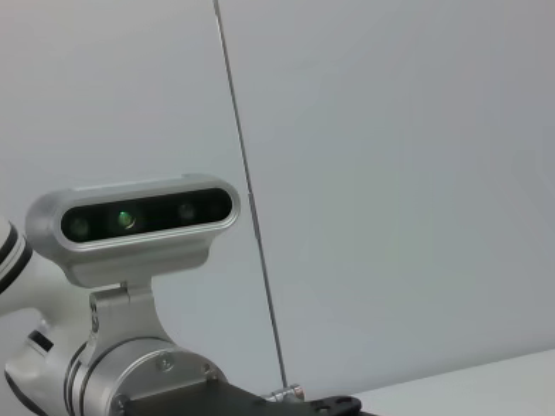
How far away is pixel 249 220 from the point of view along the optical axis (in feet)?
2.769

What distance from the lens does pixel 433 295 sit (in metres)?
0.877

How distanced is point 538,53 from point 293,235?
0.318 m

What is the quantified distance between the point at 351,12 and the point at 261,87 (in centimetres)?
11.8

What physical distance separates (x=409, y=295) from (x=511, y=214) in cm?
13.8

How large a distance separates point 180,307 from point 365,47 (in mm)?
317

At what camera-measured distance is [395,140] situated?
34.11 inches

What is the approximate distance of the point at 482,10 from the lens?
87.8 centimetres

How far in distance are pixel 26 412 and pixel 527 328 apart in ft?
1.678

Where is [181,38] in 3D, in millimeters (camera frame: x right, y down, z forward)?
(-91, -162, 832)

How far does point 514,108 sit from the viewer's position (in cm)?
88.7

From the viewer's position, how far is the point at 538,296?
89.7 cm

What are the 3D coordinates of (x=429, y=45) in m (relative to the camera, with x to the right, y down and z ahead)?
(0.154, -0.164, 0.870)

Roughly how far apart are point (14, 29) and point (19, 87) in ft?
0.173

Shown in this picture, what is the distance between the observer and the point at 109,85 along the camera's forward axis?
0.823 meters

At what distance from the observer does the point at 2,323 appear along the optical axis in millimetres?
811

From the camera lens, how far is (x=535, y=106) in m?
0.891

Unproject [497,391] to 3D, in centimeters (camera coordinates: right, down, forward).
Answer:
(20.1, 16.7, 77.3)
